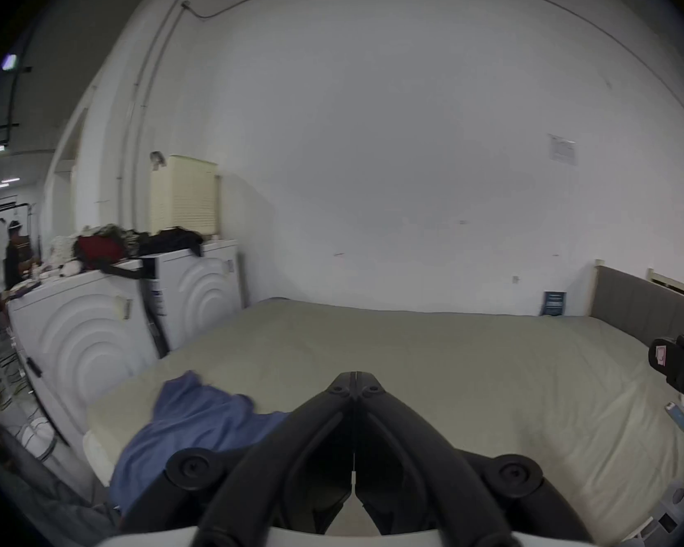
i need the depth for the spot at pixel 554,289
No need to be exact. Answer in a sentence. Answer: The range from the camera to the spot at pixel 554,289 is 97 centimetres.
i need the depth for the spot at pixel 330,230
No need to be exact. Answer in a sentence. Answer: The range from the camera to the spot at pixel 330,230 is 123 centimetres.
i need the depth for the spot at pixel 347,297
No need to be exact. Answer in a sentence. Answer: The range from the camera to the spot at pixel 347,297 is 128 centimetres.
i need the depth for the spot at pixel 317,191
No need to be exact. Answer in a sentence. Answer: The range from the camera to the spot at pixel 317,191 is 121 centimetres.
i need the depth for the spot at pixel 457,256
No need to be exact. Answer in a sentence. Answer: The range from the camera to the spot at pixel 457,256 is 109 centimetres.
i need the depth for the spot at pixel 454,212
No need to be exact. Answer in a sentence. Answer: The range from the camera to the spot at pixel 454,212 is 106 centimetres.
